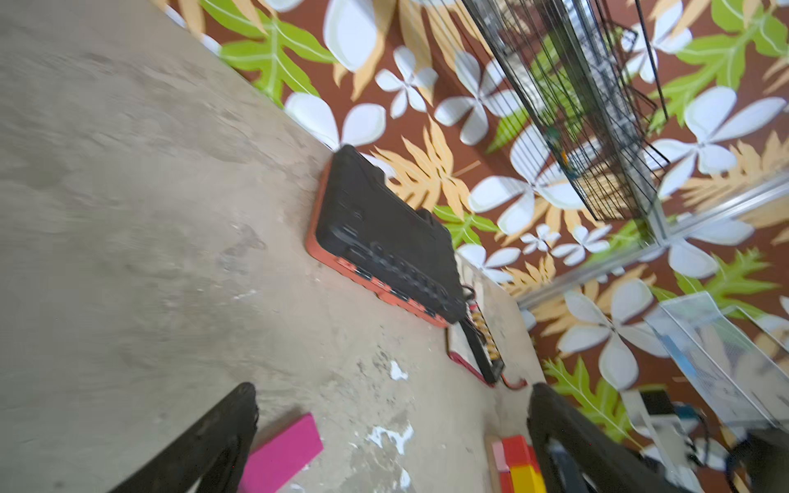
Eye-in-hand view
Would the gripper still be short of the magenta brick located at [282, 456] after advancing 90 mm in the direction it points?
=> No.
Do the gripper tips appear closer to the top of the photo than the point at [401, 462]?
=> Yes.
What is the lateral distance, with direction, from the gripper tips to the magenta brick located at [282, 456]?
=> That's 3.1 in left.
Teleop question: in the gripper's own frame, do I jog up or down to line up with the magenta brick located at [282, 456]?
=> Shift down.
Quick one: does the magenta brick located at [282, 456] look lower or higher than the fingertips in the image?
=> In the image, the magenta brick located at [282, 456] appears lower than the fingertips.
